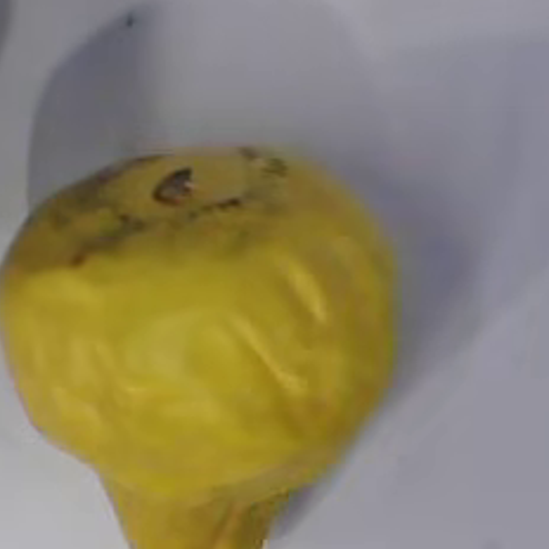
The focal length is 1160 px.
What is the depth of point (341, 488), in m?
0.266
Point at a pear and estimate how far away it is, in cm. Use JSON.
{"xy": [199, 349], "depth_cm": 18.8}
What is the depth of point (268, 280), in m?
0.189
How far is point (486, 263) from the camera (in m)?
0.255
